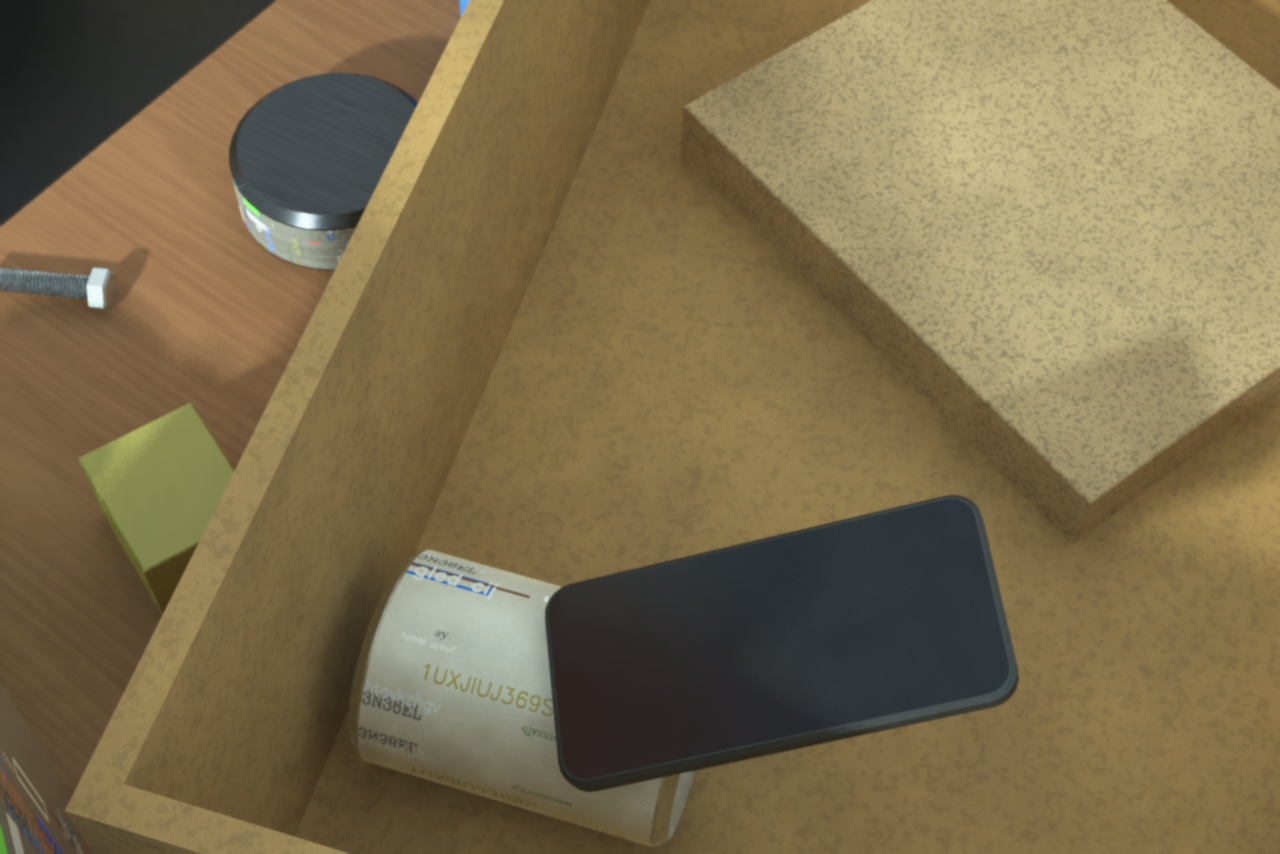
From the lens, the bolt is about 745 mm away.
The distance of the can @ (315, 162) from the bolt @ (63, 285) is about 113 mm.
In reality, the phone is 68 mm wide.
The distance separating the phone @ (778, 645) and the block @ (160, 494) is roughly 240 mm.
Of the block @ (160, 494) and the phone, the one sitting further away is the block.
The real-world length of the phone comes to approximately 141 mm.
